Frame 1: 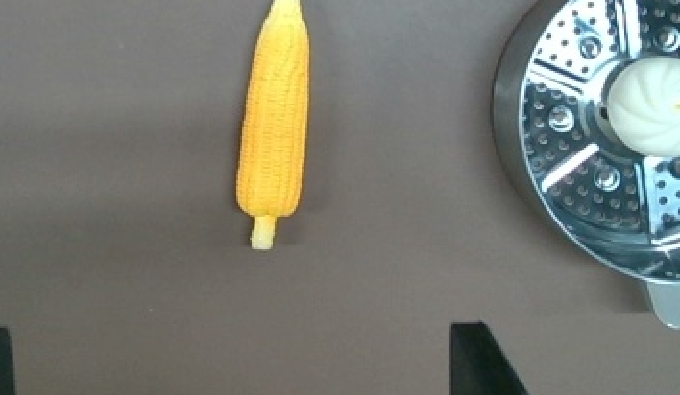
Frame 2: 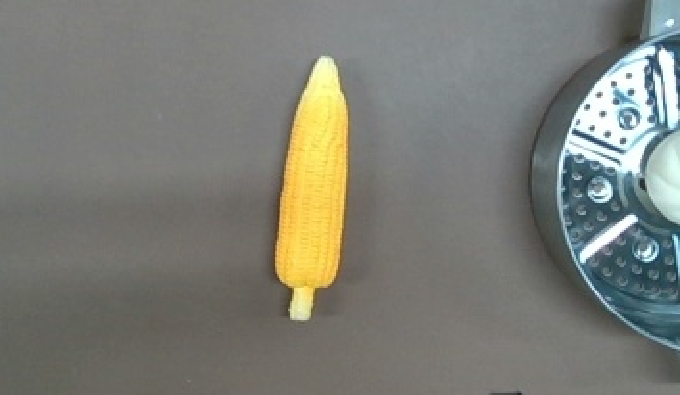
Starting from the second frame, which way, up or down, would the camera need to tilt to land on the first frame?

down

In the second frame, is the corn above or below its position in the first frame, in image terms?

below

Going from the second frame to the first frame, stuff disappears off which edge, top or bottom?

top

